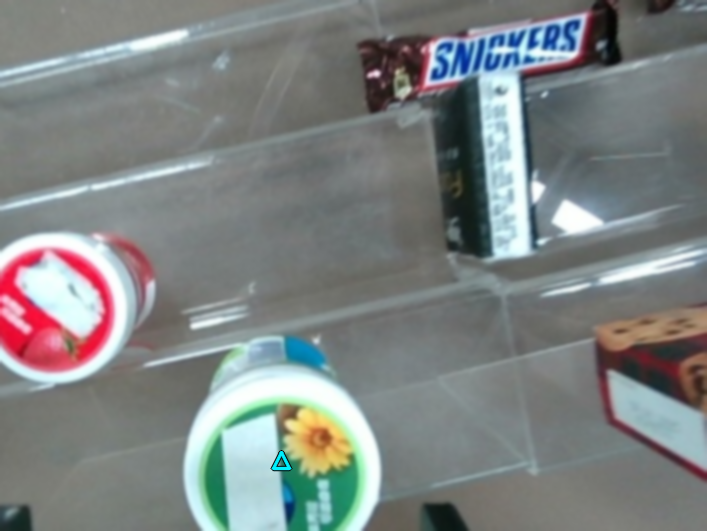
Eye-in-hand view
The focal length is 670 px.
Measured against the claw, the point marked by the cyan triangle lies right.
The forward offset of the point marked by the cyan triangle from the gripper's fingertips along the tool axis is 0.028 m.
